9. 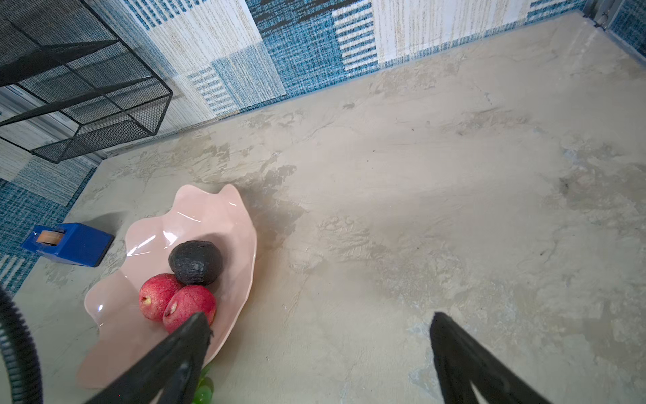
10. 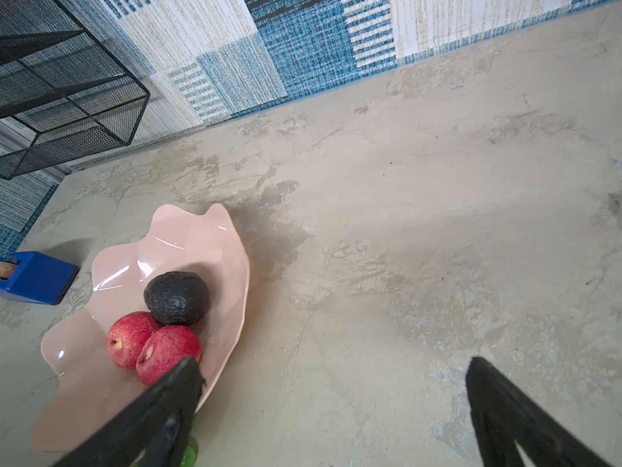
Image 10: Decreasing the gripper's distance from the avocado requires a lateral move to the left.
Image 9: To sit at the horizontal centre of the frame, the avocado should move right.
